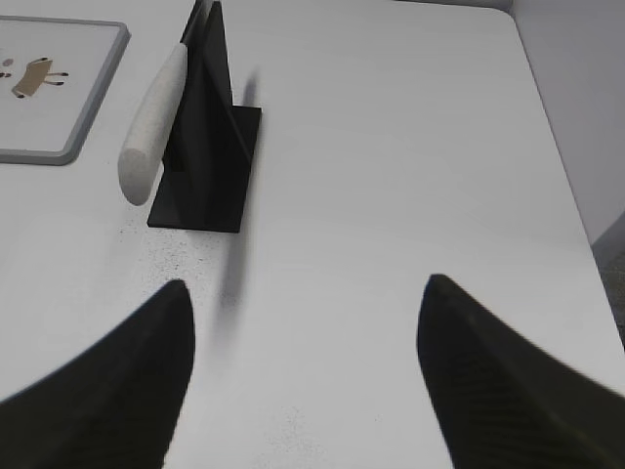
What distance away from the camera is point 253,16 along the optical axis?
599mm

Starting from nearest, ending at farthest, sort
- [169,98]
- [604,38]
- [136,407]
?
1. [136,407]
2. [169,98]
3. [604,38]

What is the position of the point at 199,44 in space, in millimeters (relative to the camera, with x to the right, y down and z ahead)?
(-84, -125, 351)

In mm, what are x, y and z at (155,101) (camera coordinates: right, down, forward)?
(-95, -69, 290)

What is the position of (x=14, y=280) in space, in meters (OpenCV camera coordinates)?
(-0.233, 0.050, 0.375)

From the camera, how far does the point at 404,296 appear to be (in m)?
0.381

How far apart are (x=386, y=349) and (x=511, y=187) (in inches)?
8.12

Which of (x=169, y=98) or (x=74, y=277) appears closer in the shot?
(x=169, y=98)

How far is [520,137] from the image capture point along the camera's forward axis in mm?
491

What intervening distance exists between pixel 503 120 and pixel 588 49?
0.317 ft

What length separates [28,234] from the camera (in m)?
0.401

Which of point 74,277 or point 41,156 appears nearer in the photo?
point 74,277

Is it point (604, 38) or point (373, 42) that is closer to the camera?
point (604, 38)

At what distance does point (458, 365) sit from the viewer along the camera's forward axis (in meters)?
0.095

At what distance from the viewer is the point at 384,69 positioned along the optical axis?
21.57 inches

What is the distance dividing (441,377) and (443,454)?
0.249m

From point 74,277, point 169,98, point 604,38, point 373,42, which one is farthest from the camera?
point 373,42

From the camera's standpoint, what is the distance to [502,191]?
0.448 m

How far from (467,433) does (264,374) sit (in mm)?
268

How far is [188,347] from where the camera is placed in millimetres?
112

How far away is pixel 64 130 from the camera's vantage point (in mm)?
467

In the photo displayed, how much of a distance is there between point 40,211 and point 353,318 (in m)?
0.282

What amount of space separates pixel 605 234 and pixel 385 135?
0.214 meters
